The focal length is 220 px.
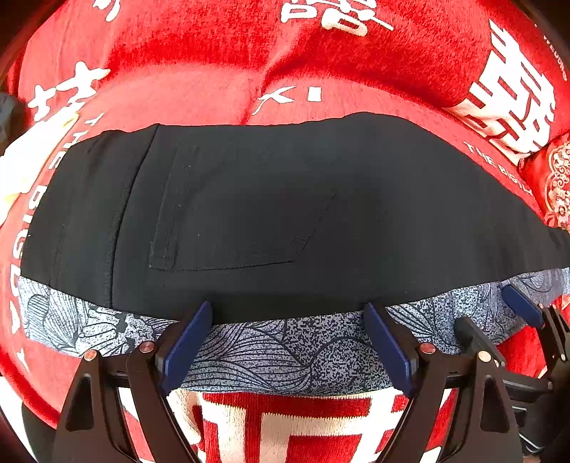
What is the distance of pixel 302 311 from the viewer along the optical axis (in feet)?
0.369

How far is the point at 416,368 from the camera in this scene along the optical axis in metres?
0.061

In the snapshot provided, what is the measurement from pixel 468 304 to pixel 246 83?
1.190 feet

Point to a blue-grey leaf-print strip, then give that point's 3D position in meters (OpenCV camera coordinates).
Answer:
(285, 349), at (-0.001, 0.051, 0.097)

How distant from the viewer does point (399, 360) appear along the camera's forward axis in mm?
67

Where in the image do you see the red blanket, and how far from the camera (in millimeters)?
(214, 71), 247 millimeters

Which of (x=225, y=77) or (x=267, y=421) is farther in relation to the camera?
(x=225, y=77)

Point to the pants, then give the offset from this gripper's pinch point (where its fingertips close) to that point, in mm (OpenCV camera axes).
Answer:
[285,221], offset (-1, -48, 2)

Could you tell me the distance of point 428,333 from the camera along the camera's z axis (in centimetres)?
10.5

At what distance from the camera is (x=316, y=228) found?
0.132 m

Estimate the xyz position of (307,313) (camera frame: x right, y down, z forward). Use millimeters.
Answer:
(11, 37, 112)

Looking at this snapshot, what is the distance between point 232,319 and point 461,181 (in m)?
0.220

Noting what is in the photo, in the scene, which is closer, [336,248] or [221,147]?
[336,248]

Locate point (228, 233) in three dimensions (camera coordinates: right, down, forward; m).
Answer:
(-0.034, -0.005, 0.127)

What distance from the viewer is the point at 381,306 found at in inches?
3.93

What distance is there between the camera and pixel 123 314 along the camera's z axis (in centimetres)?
9.4

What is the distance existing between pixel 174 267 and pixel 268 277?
5.5 cm

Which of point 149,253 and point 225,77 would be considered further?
point 225,77

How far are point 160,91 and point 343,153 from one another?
26.1 centimetres

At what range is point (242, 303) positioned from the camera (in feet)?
0.371

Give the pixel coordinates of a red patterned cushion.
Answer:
[556, 185]
